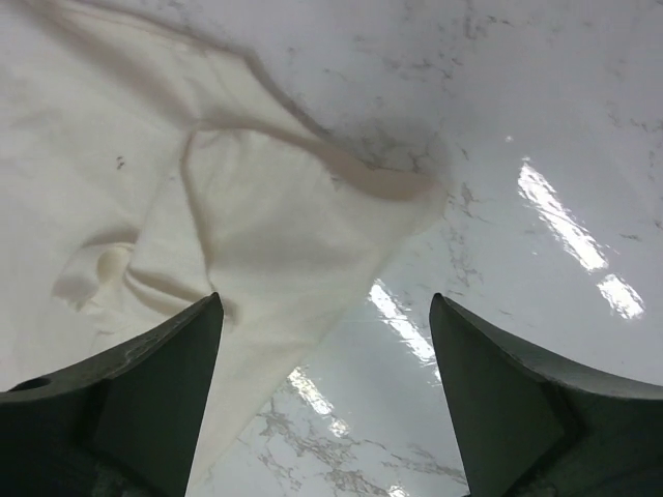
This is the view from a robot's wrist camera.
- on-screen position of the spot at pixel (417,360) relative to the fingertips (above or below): Below.
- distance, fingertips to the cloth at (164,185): 16.3 centimeters.
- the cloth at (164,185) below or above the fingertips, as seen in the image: Above.
